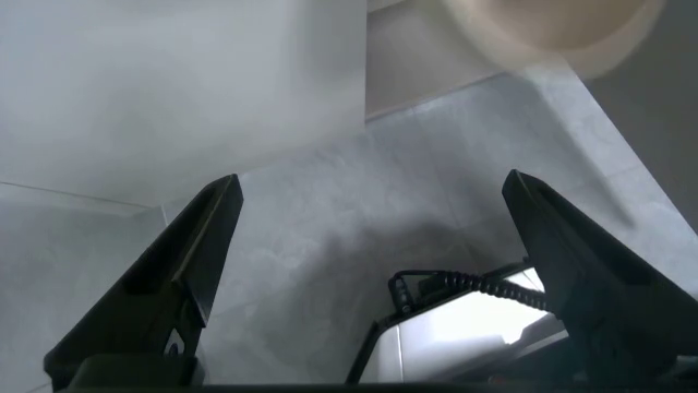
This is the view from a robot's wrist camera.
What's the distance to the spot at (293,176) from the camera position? 70 centimetres
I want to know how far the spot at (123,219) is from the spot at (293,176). 30 centimetres
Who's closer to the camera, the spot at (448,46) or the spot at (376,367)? the spot at (376,367)
